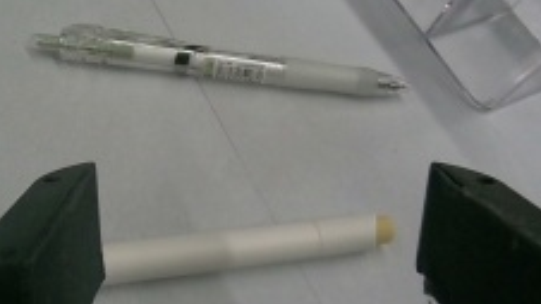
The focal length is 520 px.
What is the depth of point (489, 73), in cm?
21.4
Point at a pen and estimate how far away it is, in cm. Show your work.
Position in the image: (87, 44)
Opposite edges: (35, 36), (405, 84)
Apparent size = sqrt((405 - 35)^2 + (84 - 36)^2) = 373 px
Real size ≈ 14.7 cm
Distance = focal length * real size / apparent size = 520 * 14.7 / 373 = 20.5 cm
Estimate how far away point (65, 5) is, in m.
0.211
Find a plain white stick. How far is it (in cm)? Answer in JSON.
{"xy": [142, 259], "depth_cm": 16.4}
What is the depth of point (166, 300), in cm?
16.6
